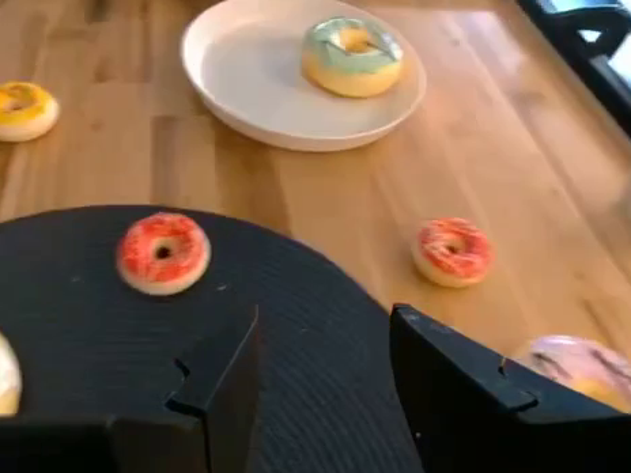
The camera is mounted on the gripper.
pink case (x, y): Can't see any pink case.
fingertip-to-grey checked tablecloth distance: No grey checked tablecloth in this image.
